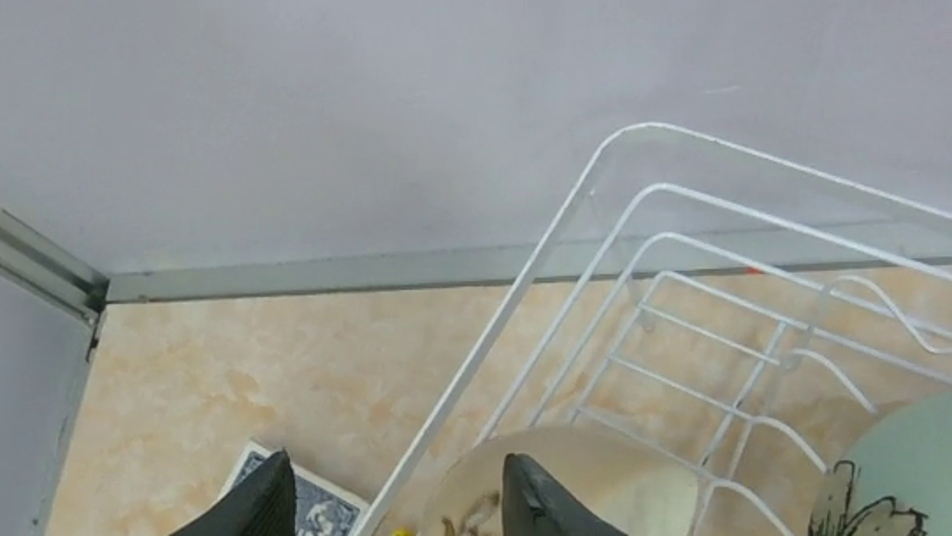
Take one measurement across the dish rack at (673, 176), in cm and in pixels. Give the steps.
Physical span: about 18.0 cm
Edges: (643, 123), (715, 517)
Apparent span = sqrt((715 - 643)^2 + (517 - 123)^2) = 401 px
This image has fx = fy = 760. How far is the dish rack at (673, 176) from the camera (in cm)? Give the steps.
Distance from the camera = focal length * physical span / apparent span = 760 * 18.0 / 401 = 34.1 cm
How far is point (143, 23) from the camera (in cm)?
31.5
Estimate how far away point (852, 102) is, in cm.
30.4
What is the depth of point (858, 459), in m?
0.257
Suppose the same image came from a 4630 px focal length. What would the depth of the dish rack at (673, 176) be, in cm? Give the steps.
Distance from the camera = focal length * physical span / apparent span = 4630 * 18.0 / 401 = 207.8 cm
